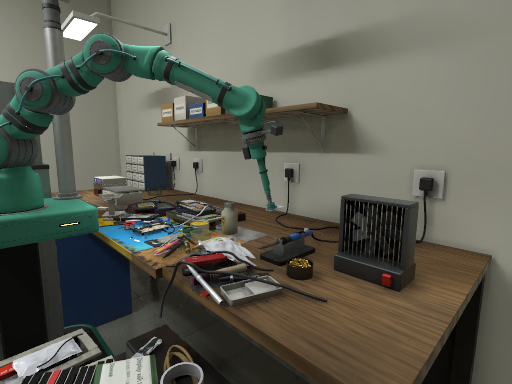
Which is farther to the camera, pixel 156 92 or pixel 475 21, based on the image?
pixel 156 92

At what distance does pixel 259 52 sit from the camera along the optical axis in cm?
132.7

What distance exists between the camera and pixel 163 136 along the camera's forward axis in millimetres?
2064

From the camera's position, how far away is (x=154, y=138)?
2.168m

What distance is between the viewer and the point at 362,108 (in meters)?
1.008

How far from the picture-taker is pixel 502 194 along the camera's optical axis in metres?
0.761

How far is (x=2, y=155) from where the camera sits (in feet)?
2.491

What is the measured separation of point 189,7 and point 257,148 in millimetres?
1363

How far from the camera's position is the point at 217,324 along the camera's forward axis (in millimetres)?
1716

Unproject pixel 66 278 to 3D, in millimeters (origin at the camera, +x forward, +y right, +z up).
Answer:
(1546, -1013, -462)

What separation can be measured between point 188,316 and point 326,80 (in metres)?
1.546

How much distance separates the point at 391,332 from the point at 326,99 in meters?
0.871

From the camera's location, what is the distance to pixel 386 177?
97.2 centimetres

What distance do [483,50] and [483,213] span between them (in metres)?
0.433

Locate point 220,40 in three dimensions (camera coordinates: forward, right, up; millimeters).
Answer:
(1515, -186, 794)

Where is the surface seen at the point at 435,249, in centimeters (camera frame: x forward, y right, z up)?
(82.8, 51.4, -16.5)

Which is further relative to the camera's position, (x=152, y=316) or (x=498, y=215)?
(x=152, y=316)

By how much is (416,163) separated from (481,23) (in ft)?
1.284

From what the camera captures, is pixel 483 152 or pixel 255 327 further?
pixel 483 152

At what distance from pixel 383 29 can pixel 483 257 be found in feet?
2.437

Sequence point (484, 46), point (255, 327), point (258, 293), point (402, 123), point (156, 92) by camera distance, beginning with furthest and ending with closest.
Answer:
point (156, 92)
point (402, 123)
point (484, 46)
point (258, 293)
point (255, 327)

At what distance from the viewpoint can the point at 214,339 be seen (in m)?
1.581

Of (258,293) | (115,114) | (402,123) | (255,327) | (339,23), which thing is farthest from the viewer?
(115,114)
